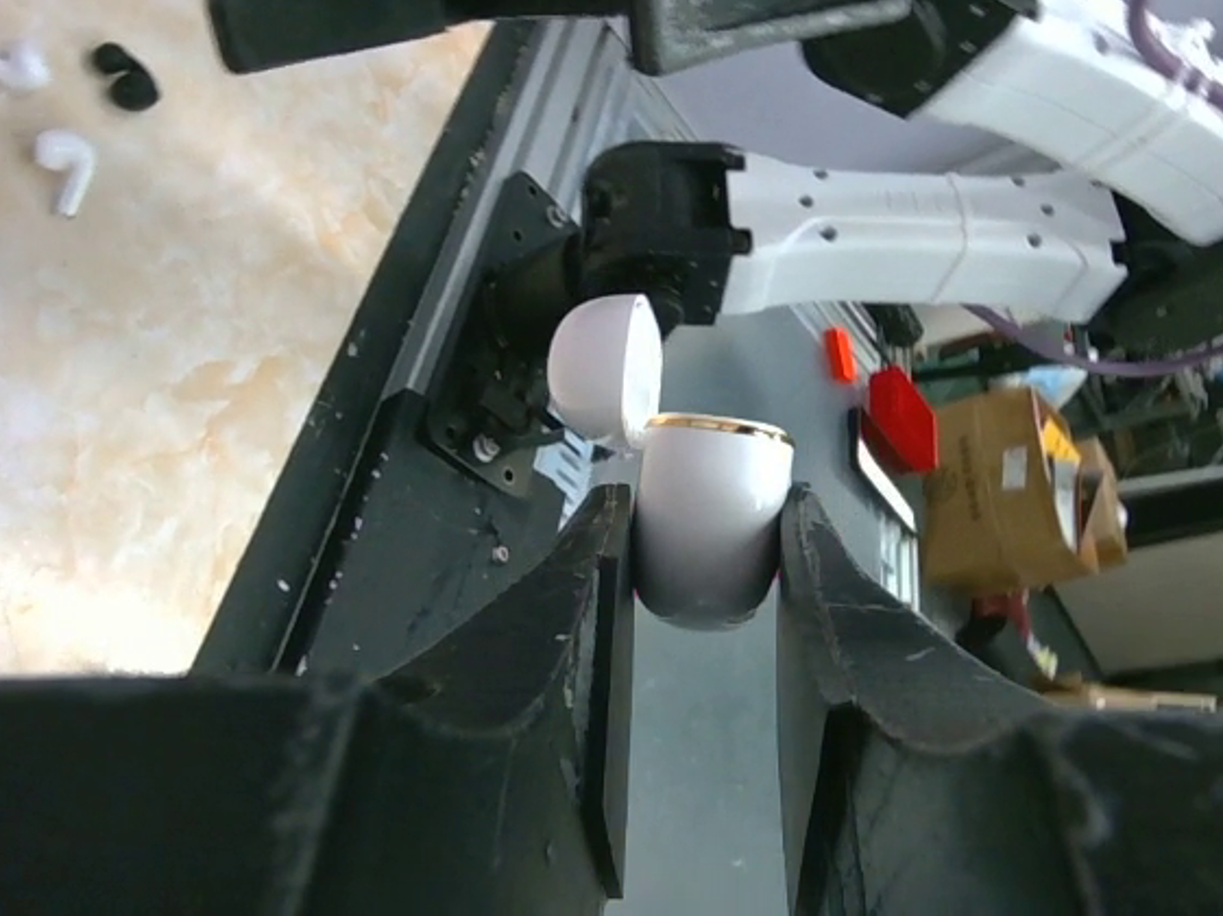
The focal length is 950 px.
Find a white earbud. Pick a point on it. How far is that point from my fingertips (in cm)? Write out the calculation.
Where the fingertips would meet: pixel (702, 515), depth ≈ 14.9 cm
White earbud: pixel (59, 151), depth ≈ 33.7 cm
Ahead = object depth - fingertip depth = 33.7 - 14.9 = 18.8 cm
Right of the fingertips ≈ -23.2 cm
Down from the fingertips ≈ -10.6 cm
Total distance = √(ahead² + right² + down²) = √(18.8² + (-23.2)² + (-10.6)²) = 31.7 cm
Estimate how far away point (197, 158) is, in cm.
39.3
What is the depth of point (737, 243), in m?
0.426
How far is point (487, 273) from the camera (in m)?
0.509
